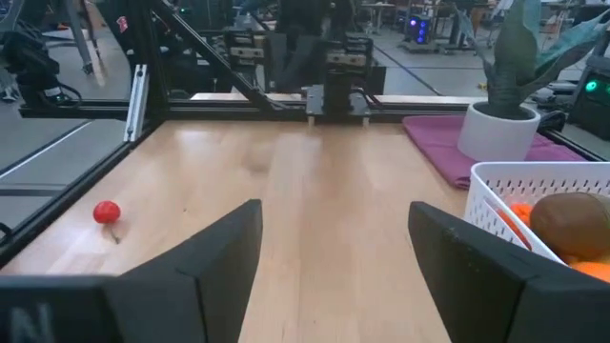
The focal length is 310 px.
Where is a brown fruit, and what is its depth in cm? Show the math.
Location: (568, 219)
Edges: (569, 193), (569, 255)
Apparent size = 255 - 193 = 62 px
Physical size ≈ 4.8 cm
Distance from the camera = focal length × physical size / apparent size = 310 × 4.8 / 62 = 24.0 cm
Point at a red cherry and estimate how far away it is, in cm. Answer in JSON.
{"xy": [107, 211], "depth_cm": 33.5}
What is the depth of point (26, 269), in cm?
28.8
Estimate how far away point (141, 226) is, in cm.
34.3
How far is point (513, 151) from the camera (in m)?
0.45
